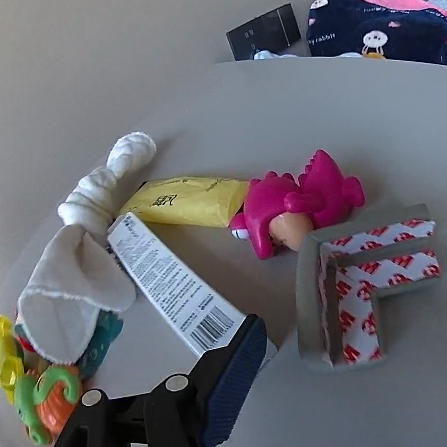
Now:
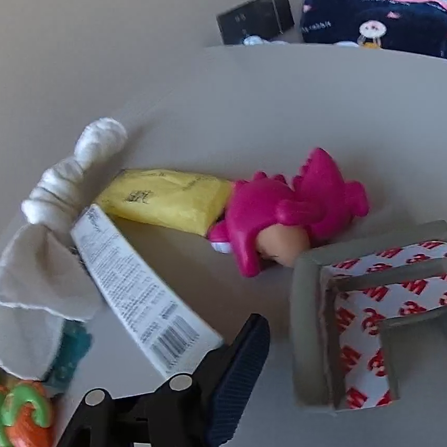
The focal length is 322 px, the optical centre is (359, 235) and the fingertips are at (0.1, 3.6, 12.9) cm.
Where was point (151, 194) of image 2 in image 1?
[177, 197]
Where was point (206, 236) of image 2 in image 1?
[228, 226]
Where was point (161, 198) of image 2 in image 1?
[186, 199]
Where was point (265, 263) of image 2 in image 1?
[277, 247]
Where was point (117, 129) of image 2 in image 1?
[147, 141]
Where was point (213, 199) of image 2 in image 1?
[233, 195]
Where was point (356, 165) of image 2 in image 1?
[355, 165]
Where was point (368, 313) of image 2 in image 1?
[362, 283]
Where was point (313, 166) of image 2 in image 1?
[315, 165]
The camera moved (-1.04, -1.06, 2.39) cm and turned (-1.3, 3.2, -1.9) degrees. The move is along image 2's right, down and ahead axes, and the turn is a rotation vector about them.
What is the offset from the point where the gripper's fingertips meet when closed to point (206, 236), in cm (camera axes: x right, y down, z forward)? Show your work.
Match in image 1: (228, 226)
Lens distortion: too large to triangulate
Depth ≈ 14.5 cm
Right of the camera ≈ -7.5 cm
Down from the camera ≈ 0.0 cm
From the fingertips = (right, down, depth) − fingertips = (-7.5, 0.0, 14.5) − (0.1, 3.6, 12.9) = (-7.6, -3.6, 1.6) cm
Between the fingers? no
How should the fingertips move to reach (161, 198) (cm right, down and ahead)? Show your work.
Match in image 1: (186, 199)
Lens distortion: noticeable, but triangulation still works here
With the camera's turn undone = (186, 199) rotated by (1.3, -3.2, 1.9) degrees = (163, 184)
Parallax in y = 184 − 198 = -14 px
Pixels from centre = 184 − 235 = -51 px
Depth = (focal length × move down − pixels from centre × move ahead) ÷ parallax = (322 × (-1.06) − (-51) × 2.39) ÷ (-14) = (-341.32 − (-121.89)) ÷ (-14) = -219.43 ÷ (-14) = 15.7 cm
Right of the camera ≈ -11.3 cm
Down from the camera ≈ -2.1 cm
From the fingertips = (right, down, depth) − fingertips = (-11.3, -2.1, 15.7) − (0.1, 3.6, 12.9) = (-11.4, -5.7, 2.8) cm
Between the fingers? no
